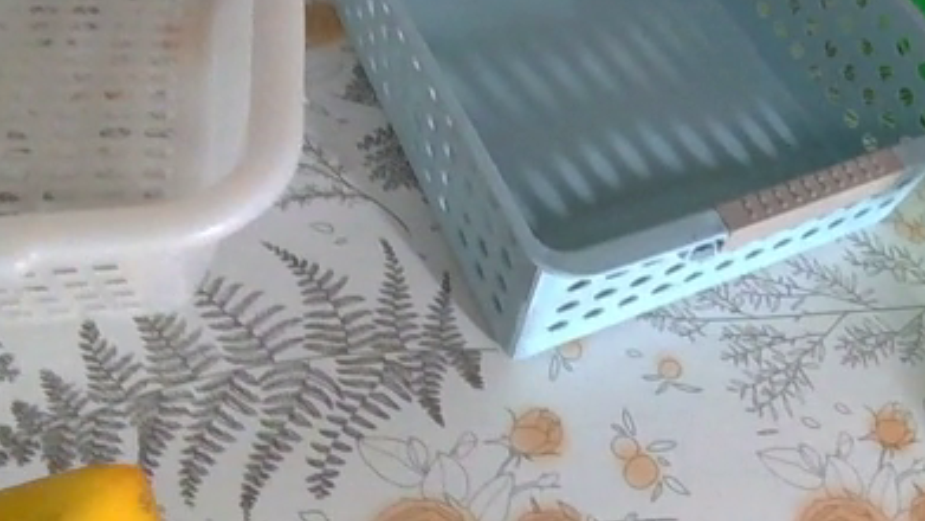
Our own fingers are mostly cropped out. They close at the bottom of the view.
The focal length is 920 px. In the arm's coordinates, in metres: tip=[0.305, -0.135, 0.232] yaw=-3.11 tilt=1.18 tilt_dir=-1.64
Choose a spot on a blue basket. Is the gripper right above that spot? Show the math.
Blue basket: pixel (656, 84)
Where the gripper would land: below the image
Gap right in the image ≈ 0.073 m
Gap up in the image ≈ 0.281 m
Image right, in the arm's axes = (cos(yaw), sin(yaw)) = (cos(-3.11), sin(-3.11)) = (-1.000, -0.032)
Image up, in the arm's axes = (-sin(yaw), cos(yaw)) = (0.032, -1.000)
Move = gap right × image right + gap up × image up = 0.073 × (-1.000, -0.032) + 0.281 × (0.032, -1.000) = (-0.064, -0.283) m
Goal = tip + move = (0.305, -0.135) + (-0.064, -0.283) = (0.241, -0.418) m
Length of the move = √((-0.064)² + (-0.283)²) = 0.290 m
Lined up (within 0.02 m)? 0.290 ≥ 0.02, so no
